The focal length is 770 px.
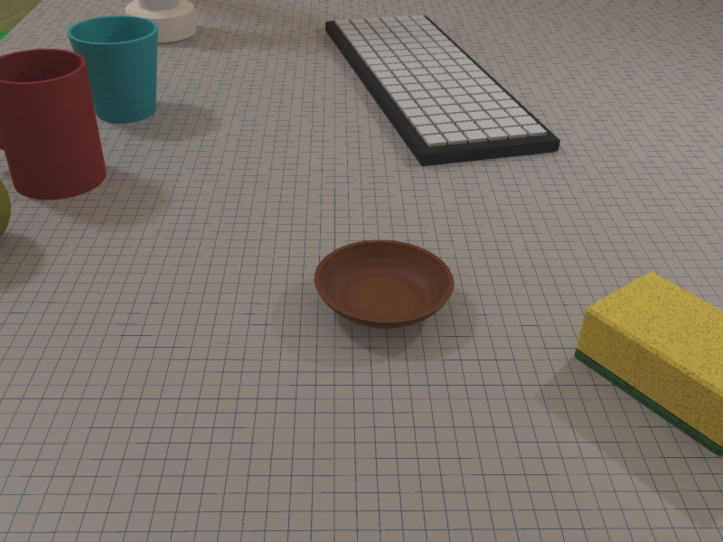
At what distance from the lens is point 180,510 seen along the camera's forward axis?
0.368 meters

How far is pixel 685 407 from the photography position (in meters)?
0.410

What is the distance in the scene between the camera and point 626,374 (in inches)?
17.13

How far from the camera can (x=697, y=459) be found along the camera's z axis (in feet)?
1.321

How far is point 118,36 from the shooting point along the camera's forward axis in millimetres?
727

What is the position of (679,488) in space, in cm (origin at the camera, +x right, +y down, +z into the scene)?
(16.0, 10.9, 38.7)

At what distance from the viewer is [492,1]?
1061 mm

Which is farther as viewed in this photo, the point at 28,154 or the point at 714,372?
the point at 28,154

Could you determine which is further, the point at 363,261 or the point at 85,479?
the point at 363,261

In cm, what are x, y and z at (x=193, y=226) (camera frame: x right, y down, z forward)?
(-12.5, -3.3, 57.3)

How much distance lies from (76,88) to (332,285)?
248 millimetres

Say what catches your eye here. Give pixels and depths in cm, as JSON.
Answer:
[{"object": "keyboard", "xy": [437, 92], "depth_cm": 75.0}, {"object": "bowl", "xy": [383, 283], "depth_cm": 51.5}, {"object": "cup", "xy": [119, 65], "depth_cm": 67.4}]

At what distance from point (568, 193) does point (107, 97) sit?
41.5 cm

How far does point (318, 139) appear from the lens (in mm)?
697

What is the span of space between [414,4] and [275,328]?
0.699 meters

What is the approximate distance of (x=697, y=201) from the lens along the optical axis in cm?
62.3

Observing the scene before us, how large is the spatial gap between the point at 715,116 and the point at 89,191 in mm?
596
